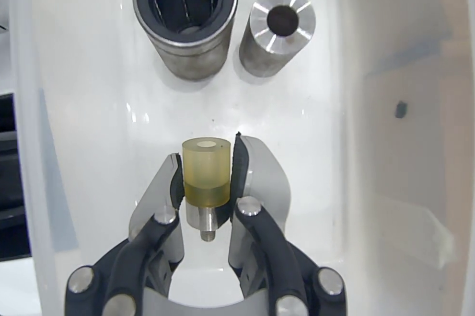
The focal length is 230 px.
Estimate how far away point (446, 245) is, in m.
0.115
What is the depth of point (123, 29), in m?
0.178
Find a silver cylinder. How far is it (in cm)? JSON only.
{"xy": [276, 34], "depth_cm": 13.2}
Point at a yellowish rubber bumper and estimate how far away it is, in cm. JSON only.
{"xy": [206, 170], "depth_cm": 10.4}
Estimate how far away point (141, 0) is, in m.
0.111
